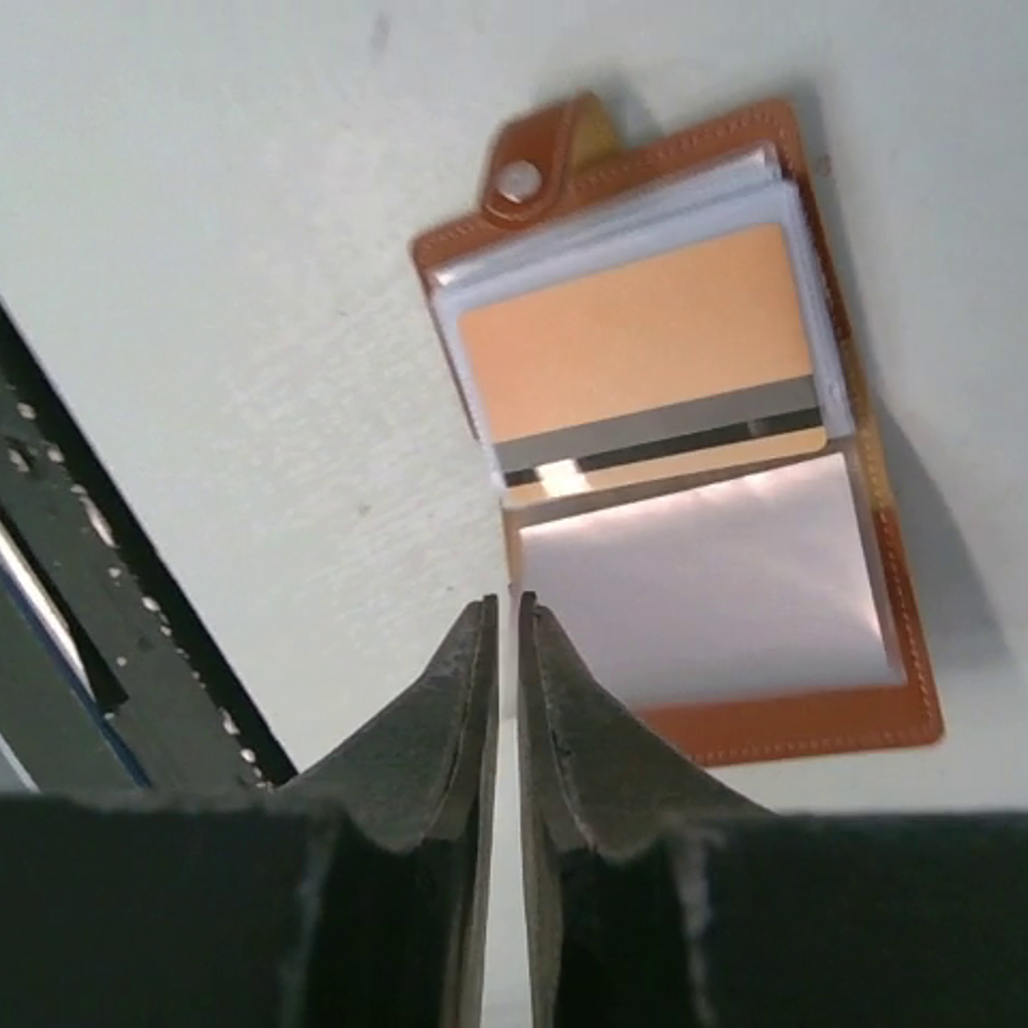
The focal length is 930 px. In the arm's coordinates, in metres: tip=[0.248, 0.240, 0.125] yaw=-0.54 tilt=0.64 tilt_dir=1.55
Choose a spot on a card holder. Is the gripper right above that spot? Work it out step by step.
Card holder: pixel (630, 279)
Spot straight below the gripper: (643, 456)
Gap right in the image ≈ -0.006 m
Gap up in the image ≈ 0.044 m
Image right, in the arm's axes = (cos(yaw), sin(yaw)) = (cos(-0.54), sin(-0.54)) = (0.858, -0.514)
Image up, in the arm's axes = (-sin(yaw), cos(yaw)) = (0.514, 0.858)
Move = gap right * image right + gap up * image up = -0.006 * (0.858, -0.514) + 0.044 * (0.514, 0.858) = (0.017, 0.041) m
New position = tip + move = (0.248, 0.240) + (0.017, 0.041) = (0.265, 0.281) m
Distance to move = sqrt(0.017^2 + 0.041^2) = 0.044 m
Lined up (within 0.02 m)? 0.044 >= 0.02, so no
